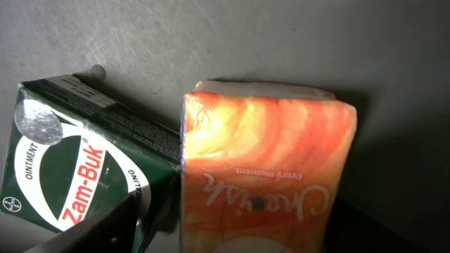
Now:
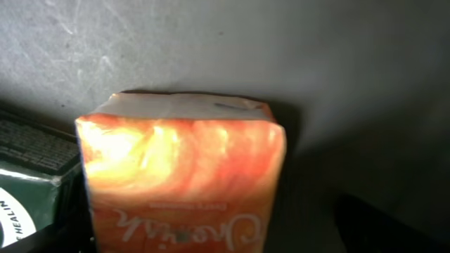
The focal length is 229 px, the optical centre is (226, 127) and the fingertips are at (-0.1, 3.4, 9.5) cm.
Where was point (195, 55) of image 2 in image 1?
[270, 49]
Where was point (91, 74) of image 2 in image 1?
[181, 67]
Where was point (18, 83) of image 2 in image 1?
[124, 74]
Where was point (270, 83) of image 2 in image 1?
[336, 75]
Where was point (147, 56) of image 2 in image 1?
[228, 51]
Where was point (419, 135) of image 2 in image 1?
out of view
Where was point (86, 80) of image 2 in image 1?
[177, 71]
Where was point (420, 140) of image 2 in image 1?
out of view
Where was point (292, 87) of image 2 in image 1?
[358, 78]
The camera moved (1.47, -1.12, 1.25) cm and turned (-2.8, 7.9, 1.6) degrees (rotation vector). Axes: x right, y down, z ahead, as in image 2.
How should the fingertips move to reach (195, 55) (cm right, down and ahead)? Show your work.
Match in image 1: (270, 49)
Lens distortion: small
Corrected for the turn = (270, 49) rotated by (2.8, -7.9, -1.6) degrees = (236, 37)
Disparity in x = 236 - 195 = 41 px
Pixels from centre = 236 - 226 = 10 px
Depth = (focal length · move right - pixels from centre · move ahead) / disparity = (229 · 1.47 - 10 · 1.25) / 41 = (336.63 - 12.5) / 41 = 324.13 / 41 = 7.9 cm
Right of the camera = (x - centre x) · depth / focal length = (195 - 226) · 7.9 / 229 = -1.1 cm
Down from the camera = (y - centre y) · depth / focal length = (55 - 127) · 7.9 / 229 = -2.5 cm
From the fingertips = (right, down, depth) - fingertips = (-1.1, -2.5, 7.9) - (-0.1, 3.4, 9.5) = (-1.0, -5.9, -1.6) cm
Would the fingertips close on that exact spot? no
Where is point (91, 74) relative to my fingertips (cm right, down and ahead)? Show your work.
Match in image 1: (181, 67)
Lens distortion: small
Corrected for the turn = (181, 67) rotated by (2.8, -7.9, -1.6) degrees = (144, 54)
Disparity in x = 144 - 91 = 53 px
Pixels from centre = 144 - 226 = -82 px
Depth = (focal length · move right - pixels from centre · move ahead) / disparity = (229 · 1.47 - (-82) · 1.25) / 53 = (336.63 - (-102.5)) / 53 = 439.13 / 53 = 8.3 cm
Right of the camera = (x - centre x) · depth / focal length = (91 - 226) · 8.3 / 229 = -4.9 cm
Down from the camera = (y - centre y) · depth / focal length = (74 - 127) · 8.3 / 229 = -1.9 cm
From the fingertips = (right, down, depth) - fingertips = (-4.9, -1.9, 8.3) - (-0.1, 3.4, 9.5) = (-4.8, -5.3, -1.2) cm
Would the fingertips close on that exact spot? no
